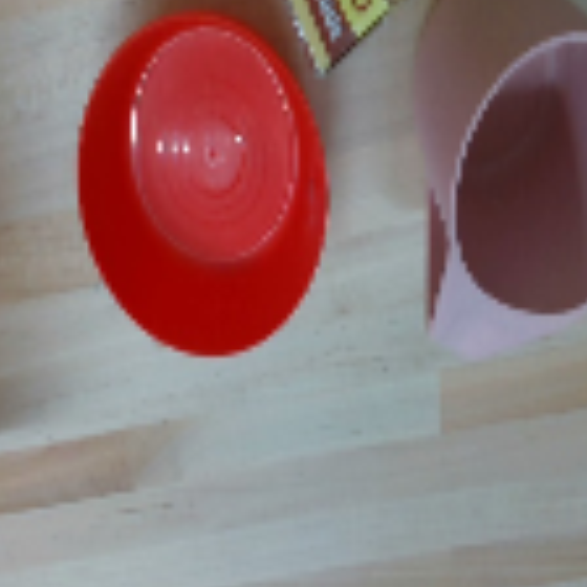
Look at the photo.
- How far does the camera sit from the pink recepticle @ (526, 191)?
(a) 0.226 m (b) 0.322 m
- (b)
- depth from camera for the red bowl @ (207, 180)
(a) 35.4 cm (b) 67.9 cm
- (a)
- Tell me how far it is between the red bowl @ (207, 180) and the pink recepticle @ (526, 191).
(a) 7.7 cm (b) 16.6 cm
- (b)
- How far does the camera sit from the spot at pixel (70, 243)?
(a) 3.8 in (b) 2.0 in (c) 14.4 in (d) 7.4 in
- (c)
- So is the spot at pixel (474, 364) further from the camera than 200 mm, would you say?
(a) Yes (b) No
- (a)
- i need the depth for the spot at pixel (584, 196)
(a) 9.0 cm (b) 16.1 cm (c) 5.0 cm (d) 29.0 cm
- (d)
